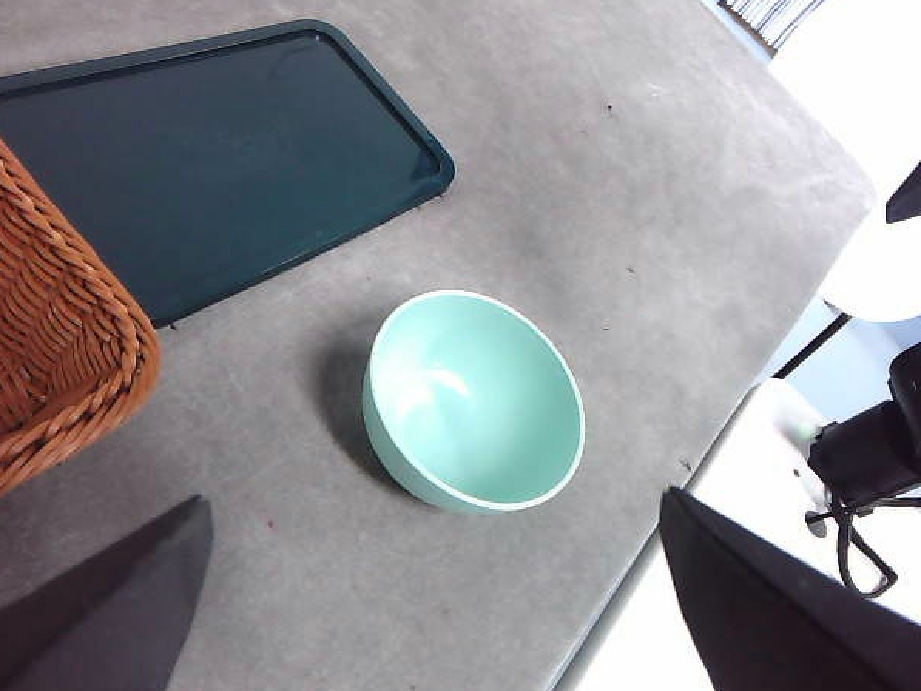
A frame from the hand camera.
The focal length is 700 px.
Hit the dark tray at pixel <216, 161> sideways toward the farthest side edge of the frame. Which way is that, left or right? right
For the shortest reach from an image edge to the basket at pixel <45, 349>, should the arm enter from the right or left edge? left
